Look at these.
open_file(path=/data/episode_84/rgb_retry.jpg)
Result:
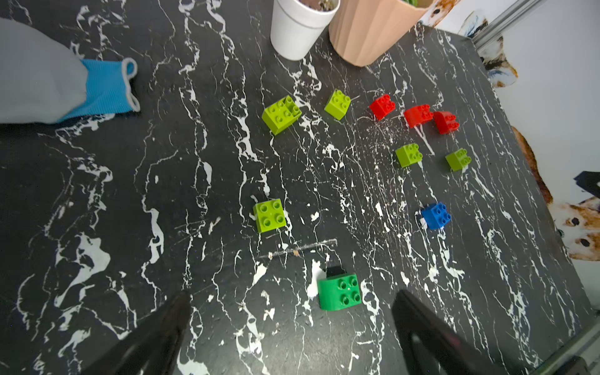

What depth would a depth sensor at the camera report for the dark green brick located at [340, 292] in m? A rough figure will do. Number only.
0.25
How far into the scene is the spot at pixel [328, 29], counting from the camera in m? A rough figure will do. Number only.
0.39
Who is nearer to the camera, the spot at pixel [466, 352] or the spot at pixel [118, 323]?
spot at pixel [466, 352]
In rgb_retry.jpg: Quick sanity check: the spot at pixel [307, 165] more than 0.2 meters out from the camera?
yes
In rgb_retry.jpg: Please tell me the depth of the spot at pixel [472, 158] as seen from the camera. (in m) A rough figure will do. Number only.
0.46
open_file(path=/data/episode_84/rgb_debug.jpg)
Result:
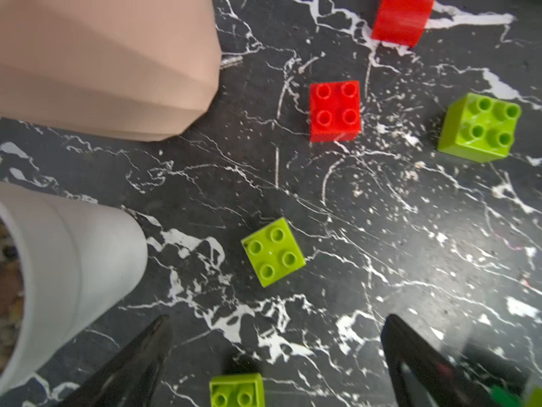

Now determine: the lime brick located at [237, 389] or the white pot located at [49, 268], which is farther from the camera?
lime brick
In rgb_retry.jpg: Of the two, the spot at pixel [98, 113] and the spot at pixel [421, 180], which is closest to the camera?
spot at pixel [98, 113]
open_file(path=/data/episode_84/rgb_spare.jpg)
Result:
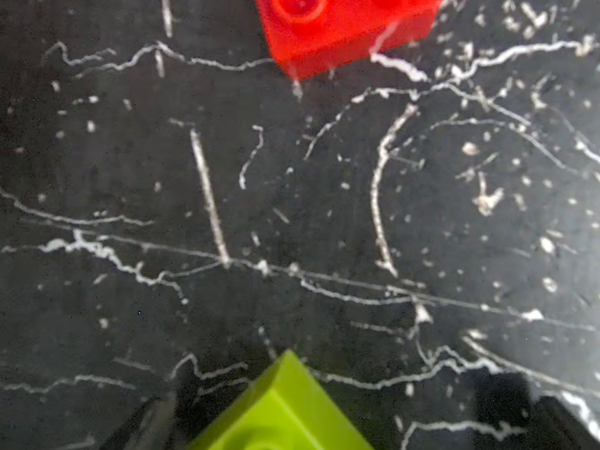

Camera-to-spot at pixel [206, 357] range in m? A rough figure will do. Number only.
0.11
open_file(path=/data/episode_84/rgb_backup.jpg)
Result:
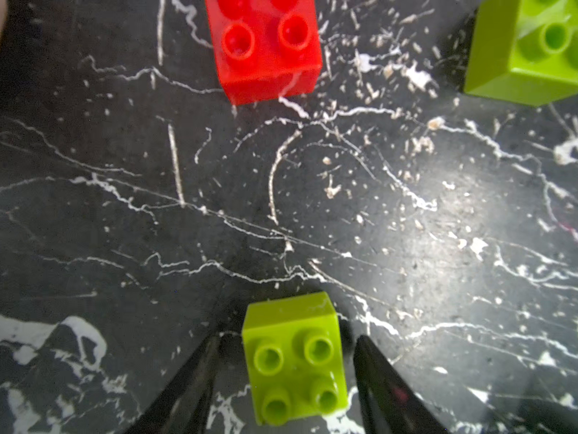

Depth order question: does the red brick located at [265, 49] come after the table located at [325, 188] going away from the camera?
no
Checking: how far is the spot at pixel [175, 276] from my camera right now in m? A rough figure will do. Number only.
0.09
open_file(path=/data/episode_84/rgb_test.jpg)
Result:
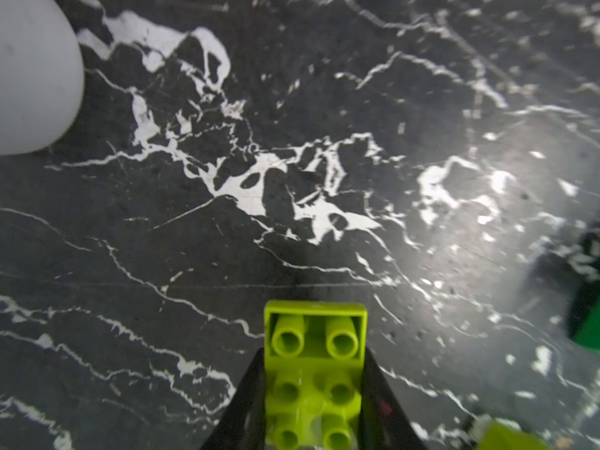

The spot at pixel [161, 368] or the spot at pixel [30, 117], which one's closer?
spot at pixel [30, 117]
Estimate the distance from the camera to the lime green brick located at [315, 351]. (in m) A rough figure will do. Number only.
0.08
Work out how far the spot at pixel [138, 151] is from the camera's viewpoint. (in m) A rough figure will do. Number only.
0.11
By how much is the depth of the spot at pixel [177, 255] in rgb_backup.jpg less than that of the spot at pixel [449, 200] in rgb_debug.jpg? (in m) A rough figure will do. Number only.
0.06
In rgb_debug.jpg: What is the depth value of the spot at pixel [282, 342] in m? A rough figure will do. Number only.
0.17
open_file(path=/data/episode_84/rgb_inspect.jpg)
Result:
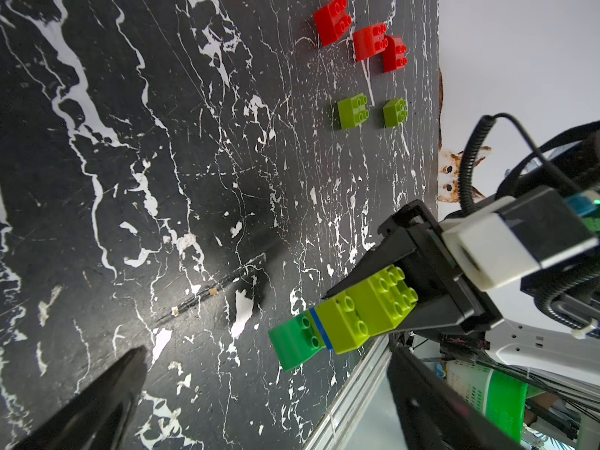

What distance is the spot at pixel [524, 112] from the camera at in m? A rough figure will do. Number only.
0.60
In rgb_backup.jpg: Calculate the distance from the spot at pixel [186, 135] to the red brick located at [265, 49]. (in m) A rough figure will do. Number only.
0.04
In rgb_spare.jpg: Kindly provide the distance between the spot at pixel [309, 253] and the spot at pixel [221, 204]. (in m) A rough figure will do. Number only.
0.02
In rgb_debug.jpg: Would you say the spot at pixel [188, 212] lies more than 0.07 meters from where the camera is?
yes
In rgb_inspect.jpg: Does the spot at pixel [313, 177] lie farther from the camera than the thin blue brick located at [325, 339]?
yes
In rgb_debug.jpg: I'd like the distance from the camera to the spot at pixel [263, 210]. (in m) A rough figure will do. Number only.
0.17
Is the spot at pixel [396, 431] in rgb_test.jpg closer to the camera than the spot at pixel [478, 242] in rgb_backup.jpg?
yes
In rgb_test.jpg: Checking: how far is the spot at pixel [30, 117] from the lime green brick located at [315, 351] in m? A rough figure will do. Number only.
0.12
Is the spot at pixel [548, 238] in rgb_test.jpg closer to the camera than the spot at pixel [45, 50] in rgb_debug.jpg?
no
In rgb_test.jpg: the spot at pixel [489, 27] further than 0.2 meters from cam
no
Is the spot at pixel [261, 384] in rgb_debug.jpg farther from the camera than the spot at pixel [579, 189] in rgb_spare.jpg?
yes
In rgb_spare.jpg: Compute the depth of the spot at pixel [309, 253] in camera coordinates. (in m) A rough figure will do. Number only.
0.10
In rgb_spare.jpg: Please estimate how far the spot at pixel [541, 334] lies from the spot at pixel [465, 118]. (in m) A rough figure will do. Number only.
0.05
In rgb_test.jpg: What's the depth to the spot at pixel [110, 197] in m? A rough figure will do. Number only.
0.12
